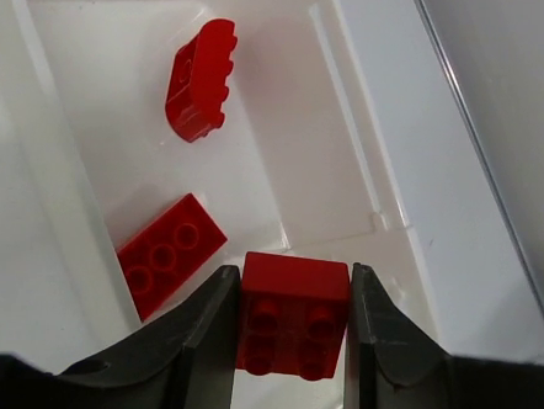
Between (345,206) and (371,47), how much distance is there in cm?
17.8

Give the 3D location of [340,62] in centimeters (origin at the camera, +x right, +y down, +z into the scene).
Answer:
(3.4, -7.0, 23.9)

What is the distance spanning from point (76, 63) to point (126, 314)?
0.147m

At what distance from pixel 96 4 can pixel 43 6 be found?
1.04 inches

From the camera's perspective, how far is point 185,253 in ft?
0.793

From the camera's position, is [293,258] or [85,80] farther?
[85,80]

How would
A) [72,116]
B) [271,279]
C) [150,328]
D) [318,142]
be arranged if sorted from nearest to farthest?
[150,328]
[271,279]
[72,116]
[318,142]

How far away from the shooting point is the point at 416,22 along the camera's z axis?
423mm

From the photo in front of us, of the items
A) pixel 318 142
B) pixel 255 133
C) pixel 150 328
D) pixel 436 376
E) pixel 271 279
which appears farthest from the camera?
pixel 255 133

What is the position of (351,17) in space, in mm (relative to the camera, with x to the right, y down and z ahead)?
(61, -143, 375)

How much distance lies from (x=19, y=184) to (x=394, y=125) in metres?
0.270

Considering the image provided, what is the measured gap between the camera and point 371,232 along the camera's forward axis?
0.251 m

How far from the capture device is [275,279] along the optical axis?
0.130 meters

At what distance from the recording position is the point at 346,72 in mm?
238

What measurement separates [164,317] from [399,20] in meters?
0.379

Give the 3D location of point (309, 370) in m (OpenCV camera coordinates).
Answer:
(0.011, 0.047, 0.136)

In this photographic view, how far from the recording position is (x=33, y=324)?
0.219 metres

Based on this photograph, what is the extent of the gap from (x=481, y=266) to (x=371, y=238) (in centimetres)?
22.3

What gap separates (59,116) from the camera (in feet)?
0.520

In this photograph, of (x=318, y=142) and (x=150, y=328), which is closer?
(x=150, y=328)

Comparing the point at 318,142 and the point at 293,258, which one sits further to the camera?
the point at 318,142

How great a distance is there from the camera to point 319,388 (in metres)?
0.296

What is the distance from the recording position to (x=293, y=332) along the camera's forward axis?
131 mm
